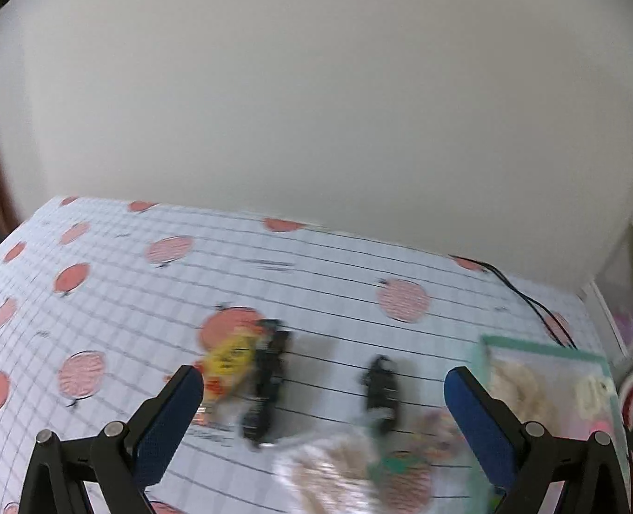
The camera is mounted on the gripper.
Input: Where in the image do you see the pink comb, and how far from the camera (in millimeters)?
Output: This image doesn't seem to have a pink comb in it.
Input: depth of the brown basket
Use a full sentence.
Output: I can't tell, because I don't see any brown basket.
Input: Any yellow snack packet in view?
Output: Yes
